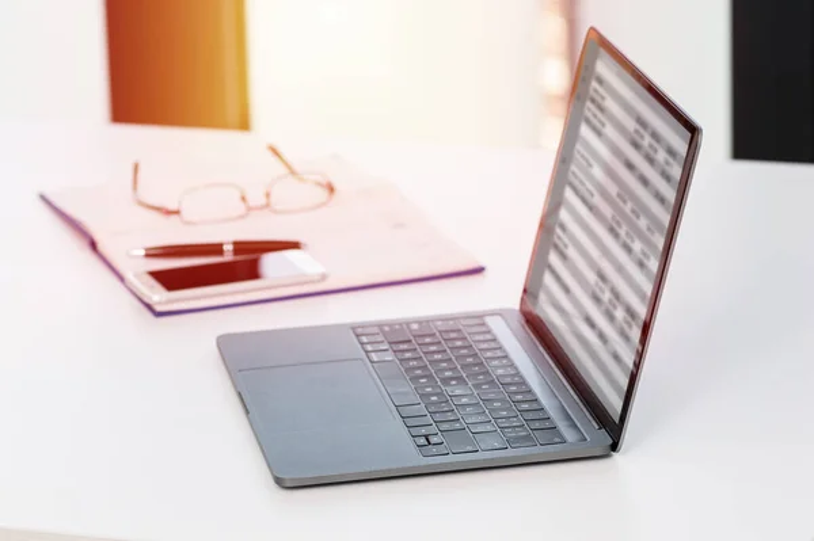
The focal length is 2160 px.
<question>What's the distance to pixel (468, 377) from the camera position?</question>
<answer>The depth of pixel (468, 377) is 1.35m.</answer>
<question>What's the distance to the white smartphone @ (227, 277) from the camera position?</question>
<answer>The depth of the white smartphone @ (227, 277) is 1.50m.</answer>
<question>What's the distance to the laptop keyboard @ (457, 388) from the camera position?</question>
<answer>The depth of the laptop keyboard @ (457, 388) is 1.33m.</answer>
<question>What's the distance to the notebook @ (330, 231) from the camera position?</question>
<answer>The depth of the notebook @ (330, 231) is 1.60m.</answer>
